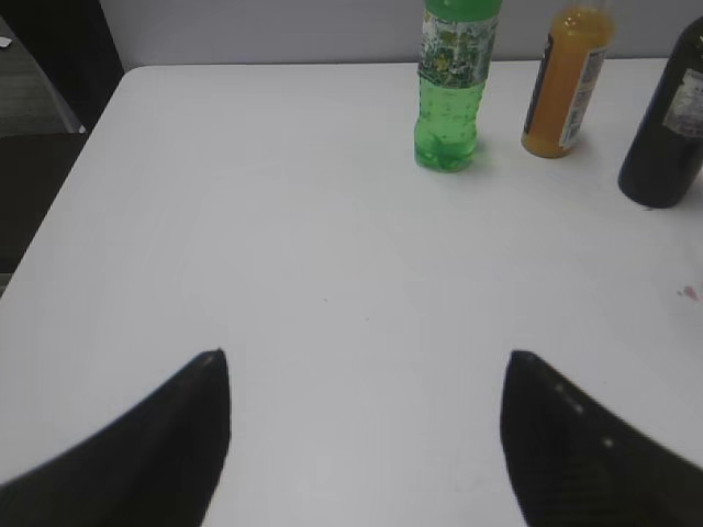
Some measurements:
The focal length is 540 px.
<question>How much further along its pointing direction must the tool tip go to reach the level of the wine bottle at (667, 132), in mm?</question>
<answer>294 mm forward.</answer>
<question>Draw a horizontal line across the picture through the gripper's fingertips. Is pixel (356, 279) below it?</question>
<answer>No.</answer>
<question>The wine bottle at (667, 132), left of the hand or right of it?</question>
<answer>That's right.</answer>
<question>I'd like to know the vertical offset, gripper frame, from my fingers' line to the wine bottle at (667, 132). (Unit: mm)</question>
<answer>14 mm up relative to the gripper axis.</answer>
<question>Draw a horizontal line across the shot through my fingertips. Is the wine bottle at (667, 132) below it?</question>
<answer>No.</answer>
